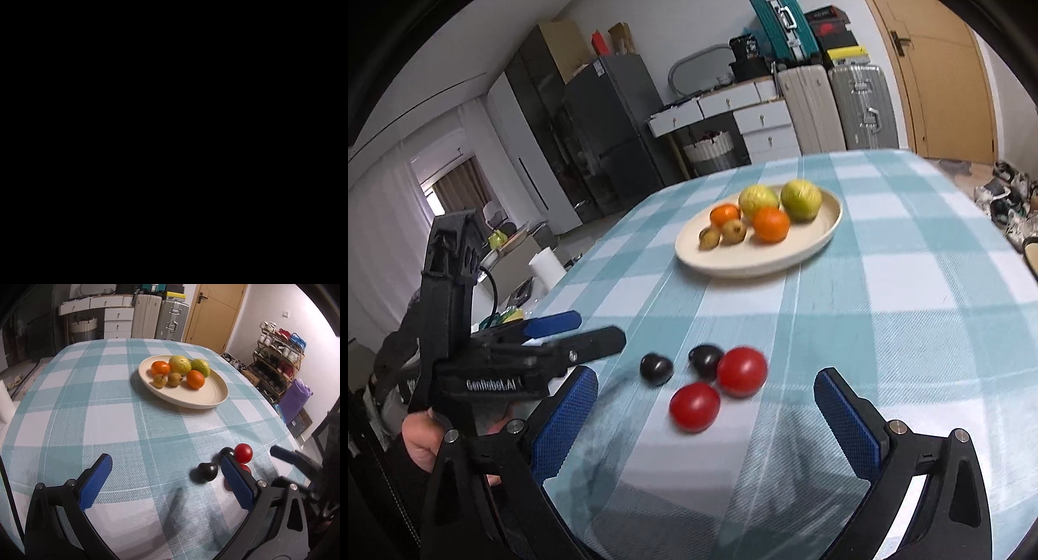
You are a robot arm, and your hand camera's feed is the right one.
Question: depth from camera for point <490, 371>
A: 7 cm
B: 5 cm
C: 10 cm
D: 3 cm
Answer: C

Question: How far is point <505, 190> from me, looking through this camera?
A: 603 cm
B: 937 cm
C: 249 cm
D: 387 cm
Answer: C

Question: Please determine how far apart point <715, 520> and the cream oval plate seen at <780, 263> are.
A: 20 cm
B: 42 cm
Answer: A

Question: Please report the distance between the lens and the cream oval plate seen at <780, 263>.
A: 6 cm
B: 41 cm
C: 22 cm
D: 12 cm
Answer: C

Question: how far apart point <755, 114> and point <906, 181>
A: 612 cm
B: 71 cm
C: 145 cm
D: 298 cm
Answer: C

